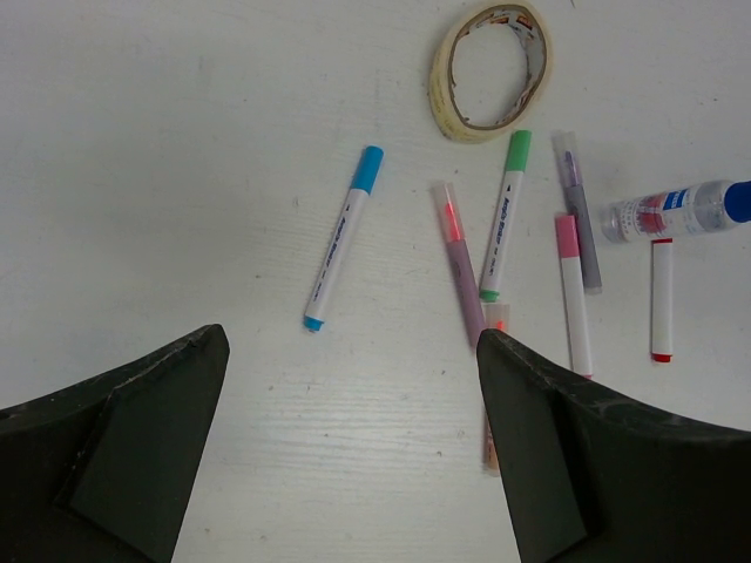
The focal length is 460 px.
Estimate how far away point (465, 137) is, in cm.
30.8
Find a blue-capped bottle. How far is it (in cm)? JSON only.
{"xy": [710, 205], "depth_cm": 26.6}
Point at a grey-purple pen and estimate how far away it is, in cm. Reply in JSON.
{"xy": [444, 196], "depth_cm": 30.5}
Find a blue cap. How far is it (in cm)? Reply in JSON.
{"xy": [371, 161], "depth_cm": 29.4}
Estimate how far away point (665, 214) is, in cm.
29.3
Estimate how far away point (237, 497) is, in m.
0.28
